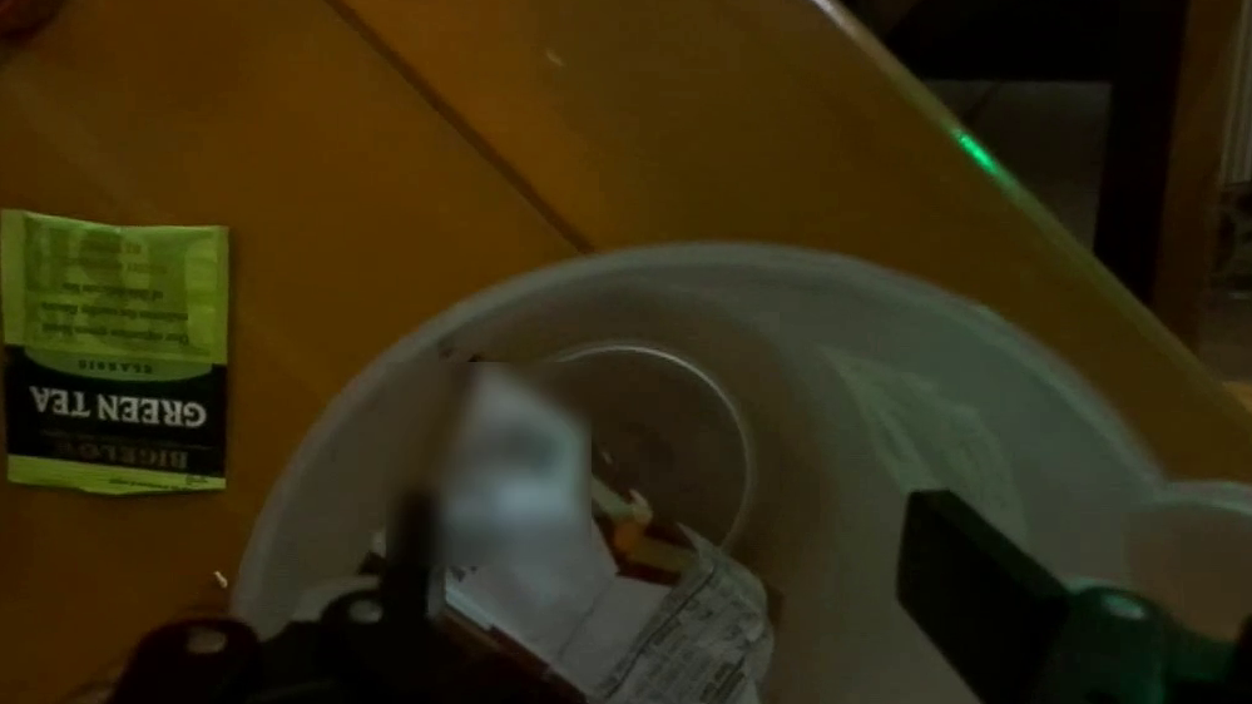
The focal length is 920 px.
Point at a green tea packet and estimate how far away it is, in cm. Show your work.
Location: (117, 291)
Opposite edges: (110, 492), (116, 227)
Apparent size = √((116 - 110)² + (492 - 227)²) = 265 px
Actual size ≈ 7.5 cm
Distance = focal length · actual size / apparent size = 920 · 7.5 / 265 = 26.0 cm
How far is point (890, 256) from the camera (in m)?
0.230
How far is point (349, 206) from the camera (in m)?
0.245
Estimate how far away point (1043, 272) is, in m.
0.226
